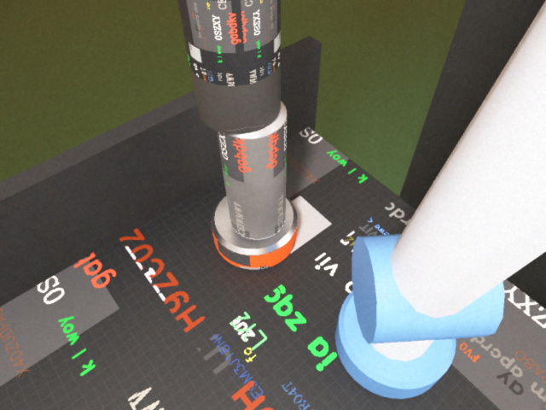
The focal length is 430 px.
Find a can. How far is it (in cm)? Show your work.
Pixel: (256, 178)
Edge pixels: (223, 170), (285, 170)
Apparent size = 285 - 223 = 62 px
Actual size ≈ 4.9 cm
Distance from the camera = focal length · actual size / apparent size = 430 · 4.9 / 62 = 34.0 cm
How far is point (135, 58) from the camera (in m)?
1.93
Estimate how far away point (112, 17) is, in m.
2.16
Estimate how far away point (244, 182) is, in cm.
33.8
